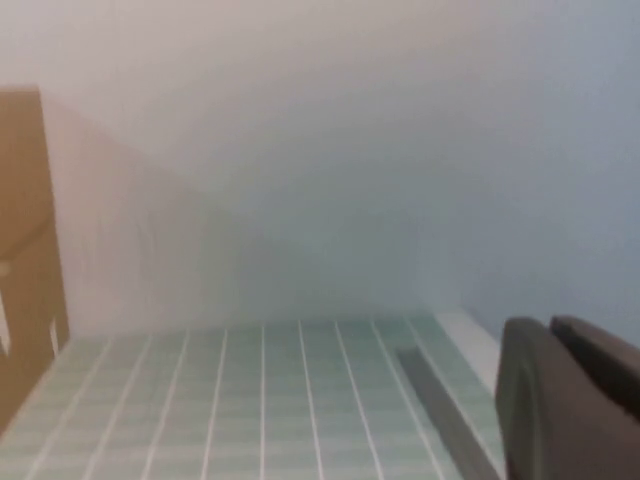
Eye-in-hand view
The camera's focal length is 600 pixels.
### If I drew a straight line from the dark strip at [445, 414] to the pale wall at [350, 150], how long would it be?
Approx. 12.5 inches

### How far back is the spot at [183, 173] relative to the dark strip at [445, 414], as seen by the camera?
Approx. 5.6 inches

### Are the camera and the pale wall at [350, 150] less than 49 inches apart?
Yep

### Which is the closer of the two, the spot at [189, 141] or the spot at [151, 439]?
The spot at [151, 439]

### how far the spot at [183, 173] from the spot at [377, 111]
Approx. 9.3 inches

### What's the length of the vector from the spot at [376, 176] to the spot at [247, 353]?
Approx. 10.3 inches

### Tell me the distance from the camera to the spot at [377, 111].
Approx. 27.6 inches

